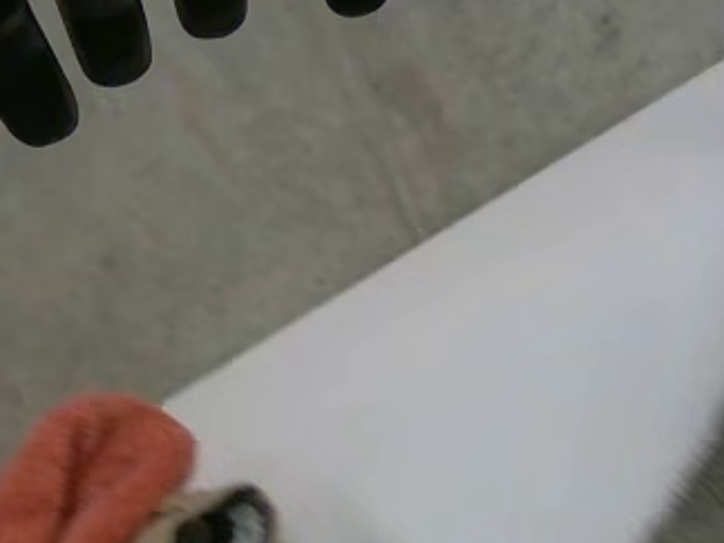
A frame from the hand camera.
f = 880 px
Looking at this photo, what's the depth of the spot at (336, 249)?
1: 1.207 m
2: 0.638 m
2
How far off is the spot at (157, 313) from whoever took this picture?
1: 0.592 m
2: 0.296 m
3: 0.074 m
4: 0.148 m
1
the spot at (23, 258) further than 0.3 m from cam
1: Yes
2: No
1
